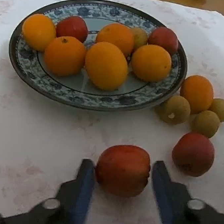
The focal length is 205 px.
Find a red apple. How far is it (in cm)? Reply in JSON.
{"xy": [124, 170], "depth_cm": 10.9}
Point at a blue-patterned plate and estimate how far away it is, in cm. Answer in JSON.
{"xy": [50, 89], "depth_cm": 15.0}
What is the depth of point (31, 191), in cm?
11.5
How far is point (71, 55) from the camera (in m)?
0.15
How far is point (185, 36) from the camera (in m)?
0.26
